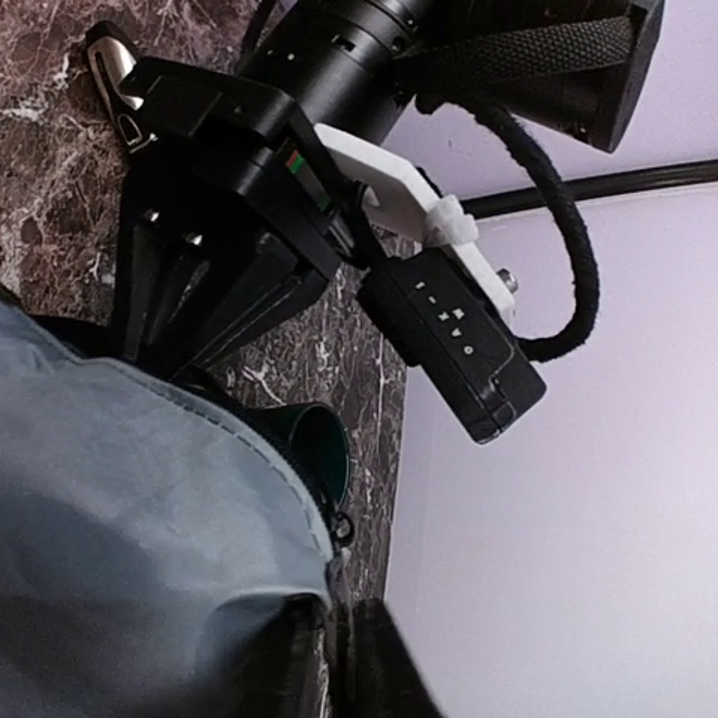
Which half of the picture (right or left) would you mask so that the part of the fabric near x=138, y=516 stays visible? Return JSON.

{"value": "right"}

Suppose the image is cut down the middle and the two halves trade places. Would the part of the fabric near x=138, y=516 then sit in the right-hand half? Return JSON.

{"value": "yes"}

